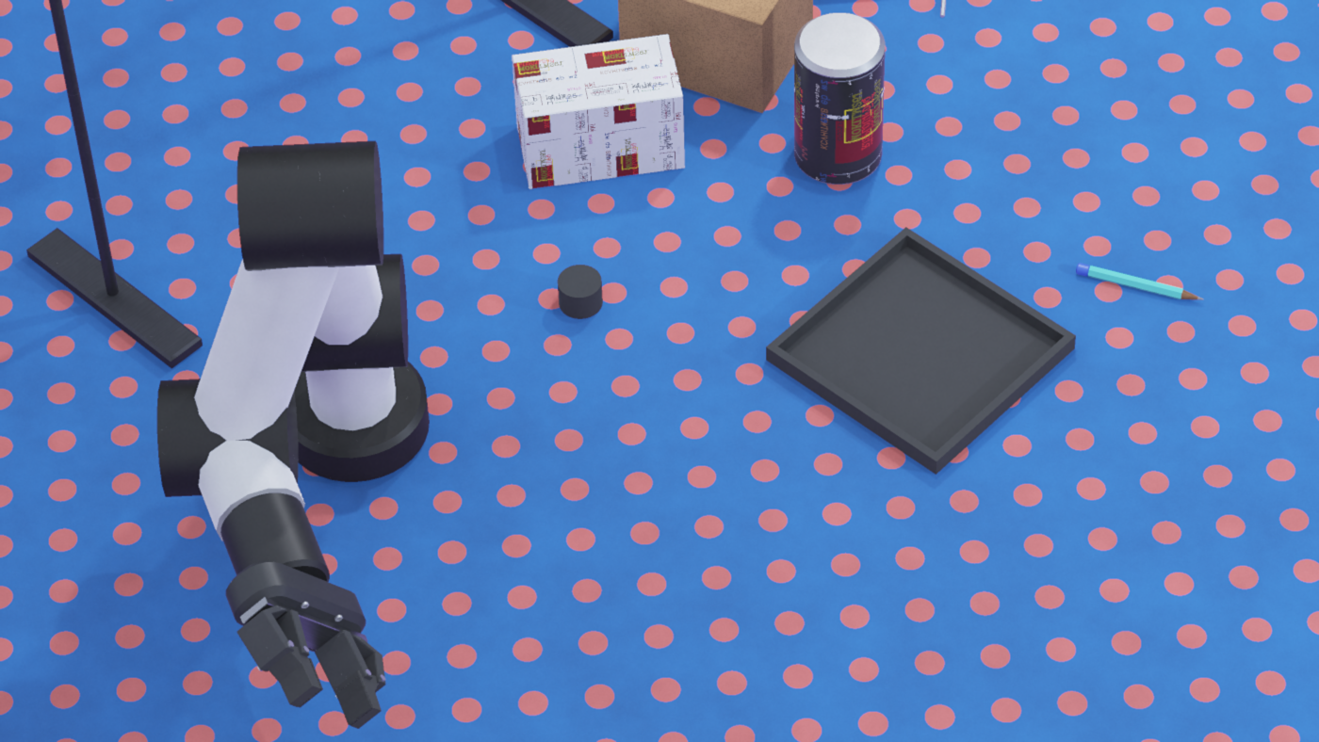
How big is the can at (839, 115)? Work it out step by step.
Physical size ≈ 13.2 cm
Endpoints: (839, 13), (839, 184)
Apparent size = 184 − 13 = 171 px
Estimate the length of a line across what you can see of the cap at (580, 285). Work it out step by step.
Physical size ≈ 3.9 cm
Endpoints: (580, 265), (580, 318)
Apparent size = 318 − 265 = 53 px
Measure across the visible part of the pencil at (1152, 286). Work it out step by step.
Physical size ≈ 9.4 cm
Endpoints: (1076, 267), (1202, 299)
Apparent size = √((1202 − 1076)² + (299 − 267)²) = 130 px
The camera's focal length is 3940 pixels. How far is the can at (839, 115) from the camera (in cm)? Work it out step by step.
Depth = focal length × physical size / apparent size = 3940 × 13.2 / 171 = 304.1 cm
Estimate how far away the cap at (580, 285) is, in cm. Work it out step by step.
Depth = focal length × physical size / apparent size = 3940 × 3.9 / 53 = 289.9 cm
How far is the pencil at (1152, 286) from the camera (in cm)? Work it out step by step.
Depth = focal length × physical size / apparent size = 3940 × 9.4 / 130 = 284.9 cm
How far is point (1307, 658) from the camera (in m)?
2.648
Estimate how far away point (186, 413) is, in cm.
258.2
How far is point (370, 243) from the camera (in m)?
2.451
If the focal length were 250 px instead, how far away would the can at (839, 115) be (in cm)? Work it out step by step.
Depth = focal length × physical size / apparent size = 250 × 13.2 / 171 = 19.3 cm
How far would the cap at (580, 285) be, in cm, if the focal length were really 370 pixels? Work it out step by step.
Depth = focal length × physical size / apparent size = 370 × 3.9 / 53 = 27.2 cm
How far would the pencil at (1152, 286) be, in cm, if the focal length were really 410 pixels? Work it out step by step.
Depth = focal length × physical size / apparent size = 410 × 9.4 / 130 = 29.6 cm
